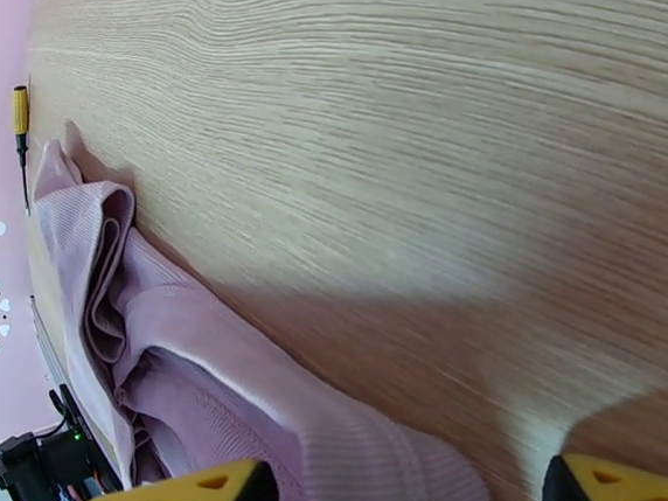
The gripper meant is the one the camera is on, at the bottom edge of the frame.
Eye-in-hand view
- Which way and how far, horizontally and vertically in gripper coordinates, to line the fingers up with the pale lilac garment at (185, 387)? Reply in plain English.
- The alignment correction needed for the pale lilac garment at (185, 387) in the gripper's own frame is 9.0 cm to the left and 4.6 cm down.
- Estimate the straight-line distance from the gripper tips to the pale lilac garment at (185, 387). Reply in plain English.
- Measured at the fingertips, my distance to the pale lilac garment at (185, 387) is 12.3 cm.
